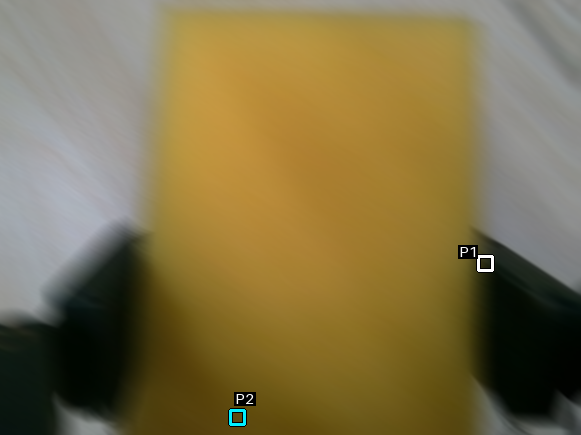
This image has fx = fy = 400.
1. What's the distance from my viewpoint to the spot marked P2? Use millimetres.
74 mm.
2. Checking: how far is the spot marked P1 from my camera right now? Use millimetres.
81 mm.
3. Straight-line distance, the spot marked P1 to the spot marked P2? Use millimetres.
57 mm.
